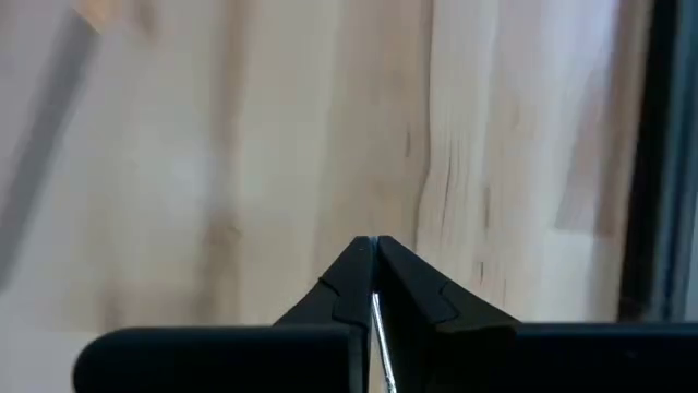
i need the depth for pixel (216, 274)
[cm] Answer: 17.7 centimetres
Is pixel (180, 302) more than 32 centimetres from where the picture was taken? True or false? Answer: false
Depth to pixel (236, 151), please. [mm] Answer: 178 millimetres
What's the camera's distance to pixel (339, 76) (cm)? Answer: 18.6 centimetres
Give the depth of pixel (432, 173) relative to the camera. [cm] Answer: 19.4 centimetres
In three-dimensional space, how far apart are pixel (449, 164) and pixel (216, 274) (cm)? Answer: 13.5 centimetres
